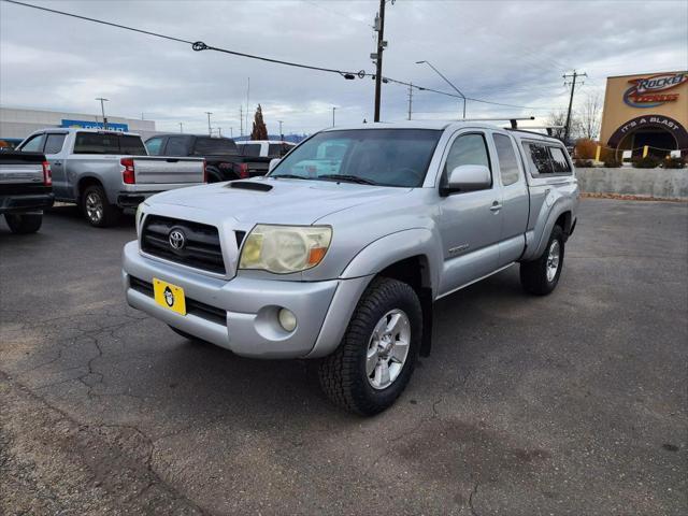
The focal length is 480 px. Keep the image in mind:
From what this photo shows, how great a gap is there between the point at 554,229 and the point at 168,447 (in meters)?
4.36

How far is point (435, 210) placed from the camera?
3.20 m

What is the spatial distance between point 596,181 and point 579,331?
18052 mm

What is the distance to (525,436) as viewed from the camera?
8.87 ft

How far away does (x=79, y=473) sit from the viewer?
7.56ft

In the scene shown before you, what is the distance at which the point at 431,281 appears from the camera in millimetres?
3139

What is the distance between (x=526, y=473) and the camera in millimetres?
2391

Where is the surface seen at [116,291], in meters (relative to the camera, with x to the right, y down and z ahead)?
(-2.46, 0.37, 5.18)

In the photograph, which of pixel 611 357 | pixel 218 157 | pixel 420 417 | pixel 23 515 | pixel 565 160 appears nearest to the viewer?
pixel 23 515

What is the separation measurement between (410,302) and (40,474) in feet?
6.88

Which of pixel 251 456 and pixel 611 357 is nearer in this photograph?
pixel 251 456

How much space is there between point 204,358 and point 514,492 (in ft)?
7.53

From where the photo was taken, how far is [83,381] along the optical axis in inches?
126

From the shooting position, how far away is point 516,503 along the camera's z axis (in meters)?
2.19

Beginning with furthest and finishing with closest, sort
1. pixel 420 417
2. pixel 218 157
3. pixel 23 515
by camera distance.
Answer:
pixel 218 157, pixel 420 417, pixel 23 515

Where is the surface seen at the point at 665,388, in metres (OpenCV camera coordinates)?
(2.22, 0.90, 3.30)

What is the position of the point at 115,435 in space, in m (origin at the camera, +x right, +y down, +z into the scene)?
(-1.24, 0.97, 2.61)

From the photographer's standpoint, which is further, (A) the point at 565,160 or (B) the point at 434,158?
(A) the point at 565,160

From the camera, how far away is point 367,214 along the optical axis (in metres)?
2.67

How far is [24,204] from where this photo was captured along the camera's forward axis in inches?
285

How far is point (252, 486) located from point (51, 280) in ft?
14.8

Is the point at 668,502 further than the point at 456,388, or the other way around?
the point at 456,388

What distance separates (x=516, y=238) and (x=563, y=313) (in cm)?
107
